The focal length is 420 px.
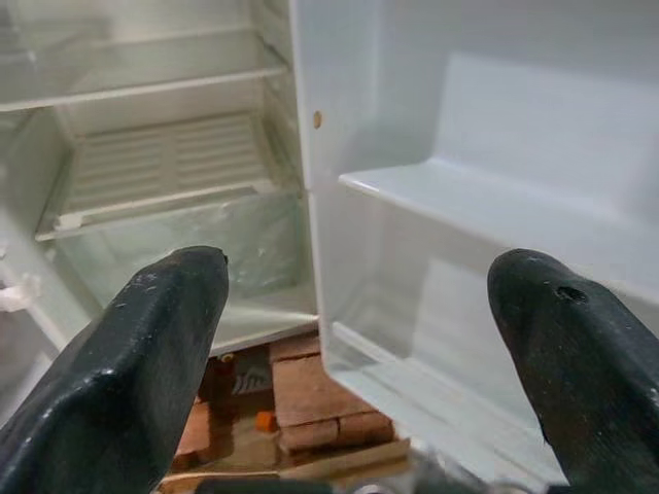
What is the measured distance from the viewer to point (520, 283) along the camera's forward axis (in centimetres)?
8.6

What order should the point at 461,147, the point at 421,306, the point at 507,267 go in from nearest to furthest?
the point at 507,267 → the point at 461,147 → the point at 421,306

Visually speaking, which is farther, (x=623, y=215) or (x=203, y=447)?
(x=203, y=447)

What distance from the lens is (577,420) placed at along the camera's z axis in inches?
2.72

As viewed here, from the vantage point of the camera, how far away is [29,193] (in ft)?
1.750

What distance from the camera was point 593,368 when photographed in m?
0.066

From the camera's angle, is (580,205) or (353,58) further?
(353,58)

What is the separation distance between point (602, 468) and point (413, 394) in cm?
51.7

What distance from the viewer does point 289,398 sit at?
27.54 inches

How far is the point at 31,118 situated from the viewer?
1.882 ft

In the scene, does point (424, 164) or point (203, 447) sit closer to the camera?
point (424, 164)

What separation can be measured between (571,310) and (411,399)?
51.6cm

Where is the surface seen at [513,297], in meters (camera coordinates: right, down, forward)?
(0.039, 0.011, 0.089)

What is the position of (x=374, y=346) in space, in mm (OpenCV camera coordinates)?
(57, 134, 558)

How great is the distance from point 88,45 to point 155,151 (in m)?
0.203

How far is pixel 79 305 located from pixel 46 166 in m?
0.204

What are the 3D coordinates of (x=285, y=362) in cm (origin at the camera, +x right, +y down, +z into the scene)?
(-7.9, 20.4, 73.0)

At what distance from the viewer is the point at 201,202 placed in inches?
22.98

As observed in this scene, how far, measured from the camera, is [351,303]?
0.584 meters

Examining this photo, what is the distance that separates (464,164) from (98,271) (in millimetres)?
556

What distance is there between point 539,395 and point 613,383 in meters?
0.019

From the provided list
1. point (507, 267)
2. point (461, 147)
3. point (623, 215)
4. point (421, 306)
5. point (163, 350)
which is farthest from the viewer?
point (421, 306)

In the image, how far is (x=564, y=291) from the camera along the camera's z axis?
0.074m
